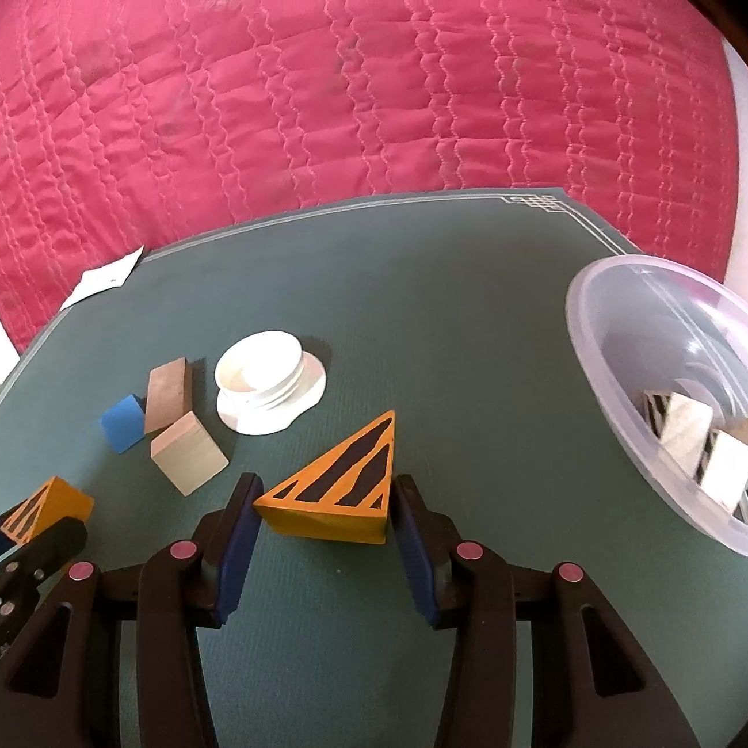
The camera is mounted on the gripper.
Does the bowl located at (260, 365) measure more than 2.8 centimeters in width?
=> Yes
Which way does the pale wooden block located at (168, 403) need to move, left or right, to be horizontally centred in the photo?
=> Right
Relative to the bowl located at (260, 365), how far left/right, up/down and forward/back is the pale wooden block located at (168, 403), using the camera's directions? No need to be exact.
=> 6 centimeters left, 2 centimeters down, 1 centimeter forward
